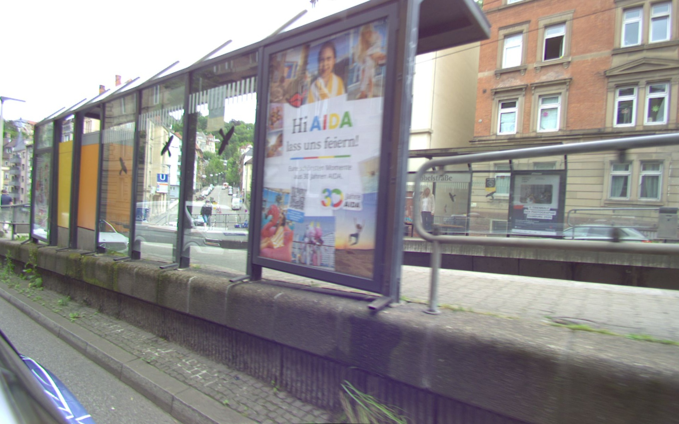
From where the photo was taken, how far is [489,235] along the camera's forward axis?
1.88 metres

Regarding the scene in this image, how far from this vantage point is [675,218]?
8.17 meters

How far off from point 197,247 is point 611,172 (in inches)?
256

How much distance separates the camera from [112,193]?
5490mm

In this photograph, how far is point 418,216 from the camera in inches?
83.1

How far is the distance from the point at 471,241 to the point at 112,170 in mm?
5575

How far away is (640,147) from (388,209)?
47.9 inches

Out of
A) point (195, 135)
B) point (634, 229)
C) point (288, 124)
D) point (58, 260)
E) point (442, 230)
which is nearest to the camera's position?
point (634, 229)

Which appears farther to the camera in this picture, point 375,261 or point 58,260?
point 375,261

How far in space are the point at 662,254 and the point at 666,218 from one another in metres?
1.73

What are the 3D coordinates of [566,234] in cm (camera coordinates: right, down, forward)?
(111, 11, 169)

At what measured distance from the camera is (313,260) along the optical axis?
45.5 feet

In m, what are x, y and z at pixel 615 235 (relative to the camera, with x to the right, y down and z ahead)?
(1.23, 0.10, 1.55)

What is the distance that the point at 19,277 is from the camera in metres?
6.39

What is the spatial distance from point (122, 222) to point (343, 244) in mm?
7863

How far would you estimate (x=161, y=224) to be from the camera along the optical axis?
4.62m

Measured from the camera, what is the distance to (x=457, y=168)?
6.61 ft

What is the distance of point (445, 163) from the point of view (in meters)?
2.04

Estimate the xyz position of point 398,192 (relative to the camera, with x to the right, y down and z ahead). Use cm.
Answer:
(39, -11, 219)

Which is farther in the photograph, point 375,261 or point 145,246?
point 375,261

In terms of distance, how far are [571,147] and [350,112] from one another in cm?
137

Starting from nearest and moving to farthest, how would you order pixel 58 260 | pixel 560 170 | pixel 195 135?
pixel 560 170, pixel 195 135, pixel 58 260

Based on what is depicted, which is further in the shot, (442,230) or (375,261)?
(375,261)
